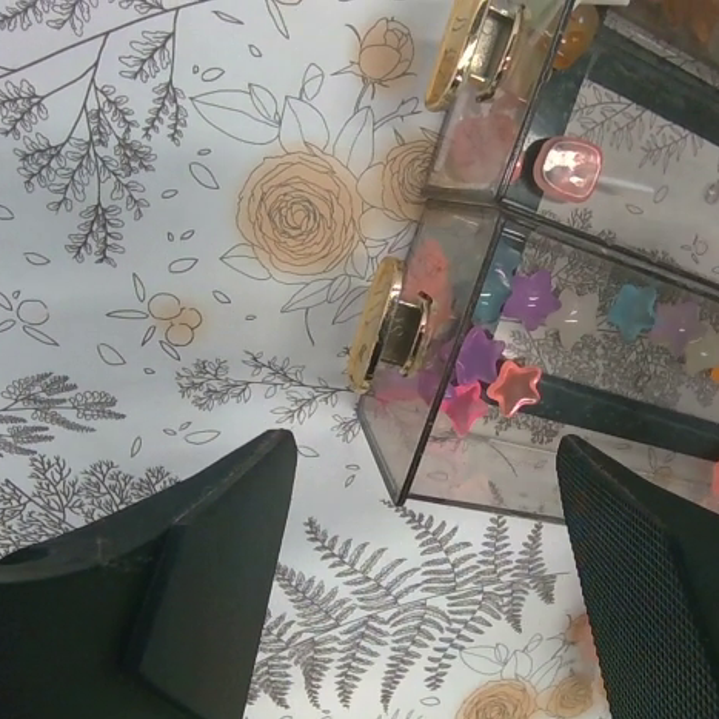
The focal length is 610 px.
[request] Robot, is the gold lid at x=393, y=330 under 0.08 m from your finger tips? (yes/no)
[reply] Yes
